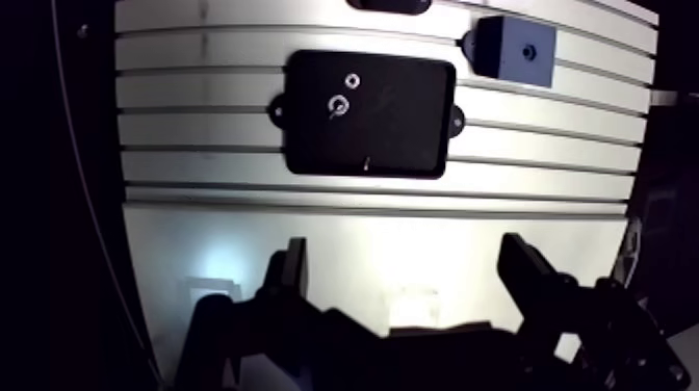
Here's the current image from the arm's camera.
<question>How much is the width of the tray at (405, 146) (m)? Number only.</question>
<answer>0.149</answer>
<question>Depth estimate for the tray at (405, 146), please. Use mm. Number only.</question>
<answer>491</answer>
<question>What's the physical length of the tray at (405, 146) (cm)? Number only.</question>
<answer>24.3</answer>
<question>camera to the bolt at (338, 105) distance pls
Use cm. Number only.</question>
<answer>46.7</answer>
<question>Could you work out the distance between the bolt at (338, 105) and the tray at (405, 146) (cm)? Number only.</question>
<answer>9.8</answer>
